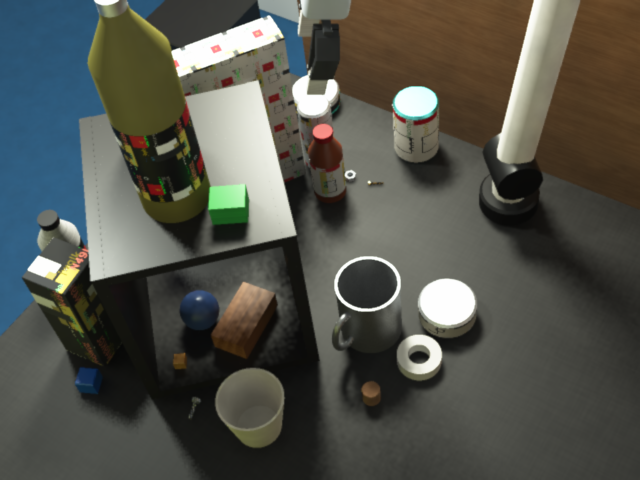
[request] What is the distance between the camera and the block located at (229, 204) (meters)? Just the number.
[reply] 1.11
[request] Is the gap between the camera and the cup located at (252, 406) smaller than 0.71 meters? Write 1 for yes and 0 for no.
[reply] 0
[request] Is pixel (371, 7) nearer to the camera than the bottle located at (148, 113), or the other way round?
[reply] bottle located at (148, 113)
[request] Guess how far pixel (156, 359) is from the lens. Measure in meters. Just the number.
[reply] 1.36
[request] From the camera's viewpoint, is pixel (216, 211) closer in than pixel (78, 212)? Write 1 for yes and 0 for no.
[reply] 1
